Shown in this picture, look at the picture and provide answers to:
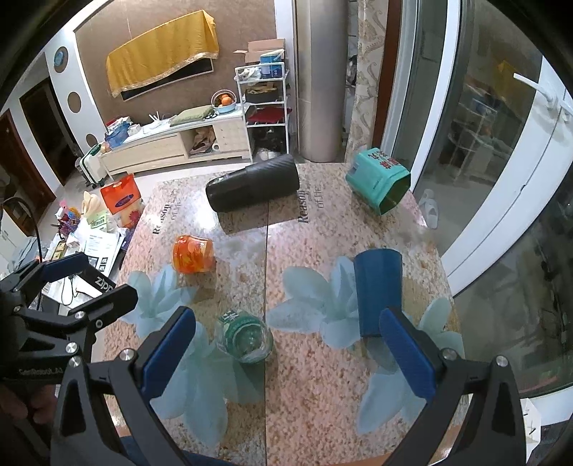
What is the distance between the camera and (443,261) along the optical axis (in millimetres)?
736

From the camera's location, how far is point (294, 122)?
1.530m

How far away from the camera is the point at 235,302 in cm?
33.1

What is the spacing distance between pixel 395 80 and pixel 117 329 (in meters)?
1.721

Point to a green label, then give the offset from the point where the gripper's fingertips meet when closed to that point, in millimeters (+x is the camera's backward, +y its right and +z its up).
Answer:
[245,337], offset (-160, -62, -96)

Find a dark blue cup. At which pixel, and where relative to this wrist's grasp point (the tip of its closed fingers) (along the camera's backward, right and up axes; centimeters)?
(378, 287), offset (-13.7, 11.6, -2.0)

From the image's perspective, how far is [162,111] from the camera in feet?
5.292

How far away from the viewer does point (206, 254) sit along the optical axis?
333 millimetres

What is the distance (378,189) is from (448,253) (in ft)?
1.999

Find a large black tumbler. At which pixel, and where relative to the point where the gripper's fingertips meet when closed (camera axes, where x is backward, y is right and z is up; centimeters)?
(253, 186), offset (-26.3, -6.7, 14.2)

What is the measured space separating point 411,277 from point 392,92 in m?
1.366

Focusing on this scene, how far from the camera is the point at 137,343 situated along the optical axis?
0.287 meters

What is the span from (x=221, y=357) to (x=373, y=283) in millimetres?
239

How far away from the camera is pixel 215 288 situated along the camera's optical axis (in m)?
0.345

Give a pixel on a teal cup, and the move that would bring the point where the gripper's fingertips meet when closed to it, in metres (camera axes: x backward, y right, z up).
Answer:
(380, 179), offset (-0.218, 0.158, 0.148)

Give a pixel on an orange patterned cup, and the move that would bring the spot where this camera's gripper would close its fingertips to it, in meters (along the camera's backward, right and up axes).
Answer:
[192, 253], offset (-0.188, -0.150, 0.021)

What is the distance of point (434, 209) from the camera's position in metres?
1.382

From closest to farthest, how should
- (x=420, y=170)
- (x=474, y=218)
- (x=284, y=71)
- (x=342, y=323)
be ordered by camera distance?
(x=342, y=323) → (x=474, y=218) → (x=420, y=170) → (x=284, y=71)

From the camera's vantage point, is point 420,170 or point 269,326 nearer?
point 269,326

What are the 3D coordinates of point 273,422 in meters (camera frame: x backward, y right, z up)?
(-0.225, -0.020, -0.243)

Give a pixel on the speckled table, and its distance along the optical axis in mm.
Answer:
(315, 394), 247 mm

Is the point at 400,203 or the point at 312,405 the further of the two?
the point at 400,203

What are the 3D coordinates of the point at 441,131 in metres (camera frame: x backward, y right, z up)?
(-0.721, 0.694, 0.510)
